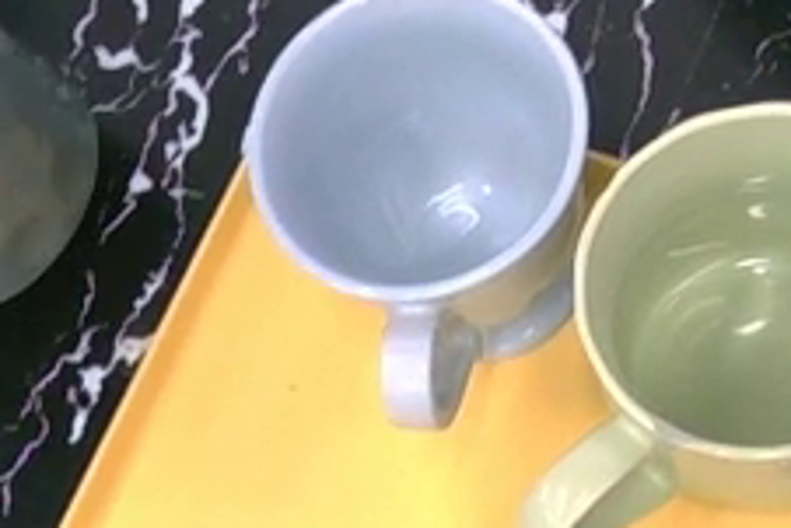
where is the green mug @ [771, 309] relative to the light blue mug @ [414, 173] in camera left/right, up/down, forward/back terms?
Right: 10.4 cm, down: 3.7 cm, forward: 1.0 cm
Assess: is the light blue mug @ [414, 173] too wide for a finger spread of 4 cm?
Yep
